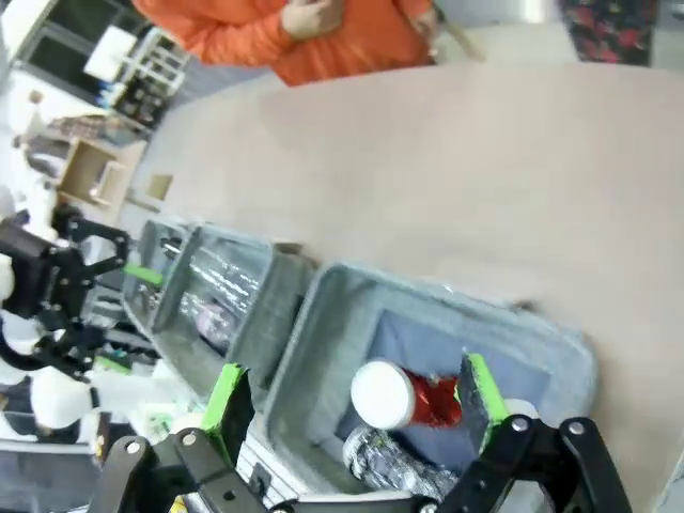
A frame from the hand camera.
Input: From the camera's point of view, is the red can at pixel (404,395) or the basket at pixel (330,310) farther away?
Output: the basket
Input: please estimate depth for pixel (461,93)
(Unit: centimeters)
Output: Roughly 46.4 centimeters from the viewpoint.
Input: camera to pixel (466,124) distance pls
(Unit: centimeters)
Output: Its depth is about 44.7 centimeters.
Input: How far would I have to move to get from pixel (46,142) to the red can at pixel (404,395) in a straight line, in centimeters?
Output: 523.5 centimeters or so.
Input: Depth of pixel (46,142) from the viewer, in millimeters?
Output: It's 3641 millimeters away.
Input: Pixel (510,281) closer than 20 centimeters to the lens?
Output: No
